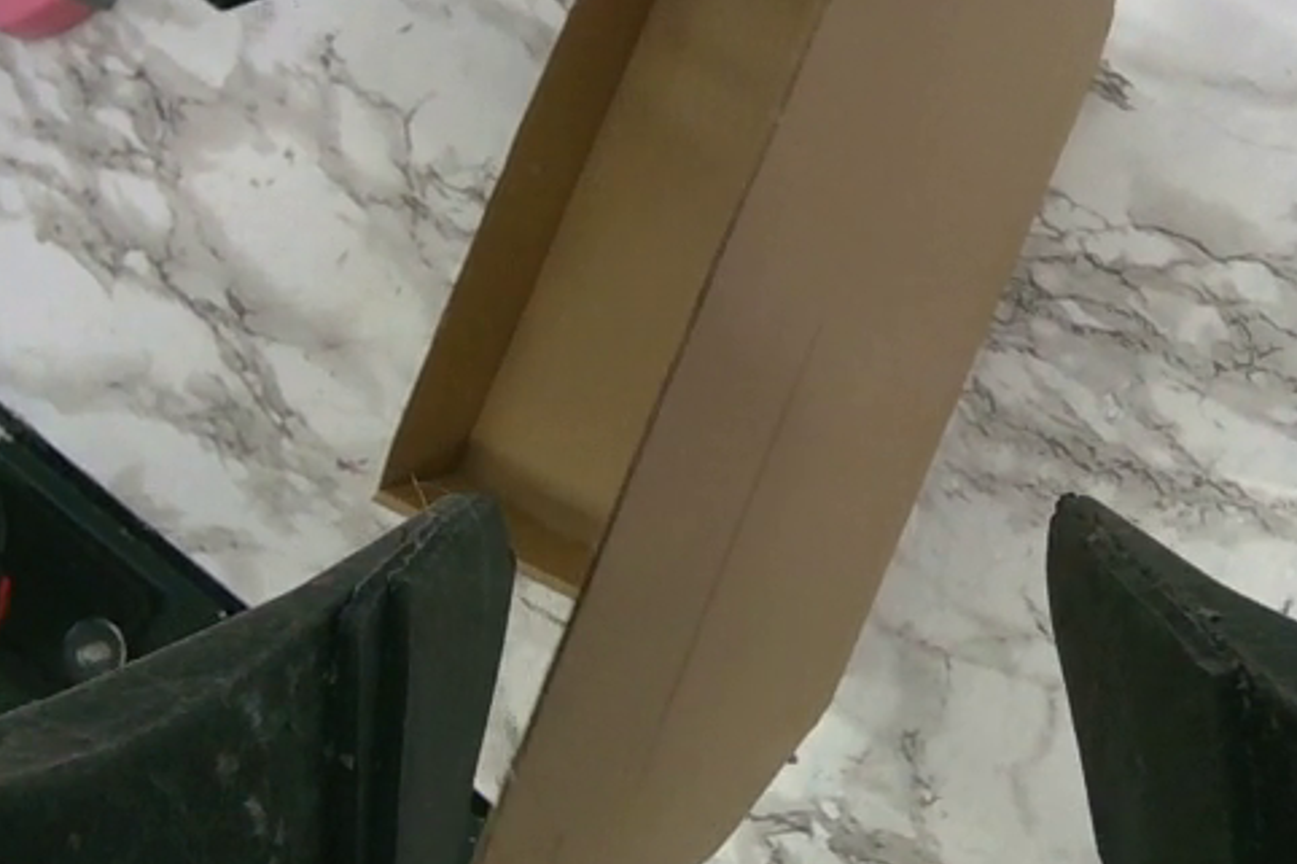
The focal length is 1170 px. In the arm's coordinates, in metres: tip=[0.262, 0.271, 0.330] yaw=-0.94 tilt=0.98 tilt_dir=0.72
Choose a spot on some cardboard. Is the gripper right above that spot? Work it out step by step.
Cardboard: pixel (612, 394)
Spot straight below the gripper: (921, 498)
Gap right in the picture ≈ -0.124 m
Gap up in the picture ≈ 0.044 m
Picture right, in the arm's axes = (cos(yaw), sin(yaw)) = (cos(-0.94), sin(-0.94)) = (0.590, -0.808)
Picture up, in the arm's axes = (-sin(yaw), cos(yaw)) = (0.808, 0.590)
Move = gap right * picture right + gap up * picture up = -0.124 * (0.590, -0.808) + 0.044 * (0.808, 0.590) = (-0.038, 0.126) m
Target = tip + move = (0.262, 0.271) + (-0.038, 0.126) = (0.224, 0.397) m
Length of the move = sqrt((-0.038)^2 + 0.126^2) = 0.132 m
Lined up (within 0.02 m)? 0.132 >= 0.02, so no
